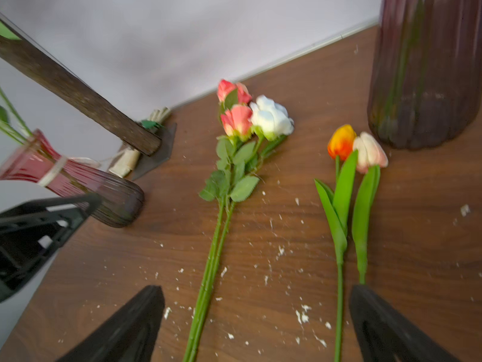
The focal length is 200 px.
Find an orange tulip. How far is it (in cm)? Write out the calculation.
Location: (339, 147)
Edges: (334, 158), (351, 127)
Size in pixels = sqrt((351 - 334)^2 + (158 - 127)^2) = 35 px
Actual size: about 4.6 cm
Distance from the camera = focal length * actual size / size in pixels = 200 * 4.6 / 35 = 26.3 cm
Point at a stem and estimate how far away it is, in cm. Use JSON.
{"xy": [341, 289], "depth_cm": 21.0}
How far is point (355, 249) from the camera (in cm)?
22.5
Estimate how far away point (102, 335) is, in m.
0.062
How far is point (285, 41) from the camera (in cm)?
47.5
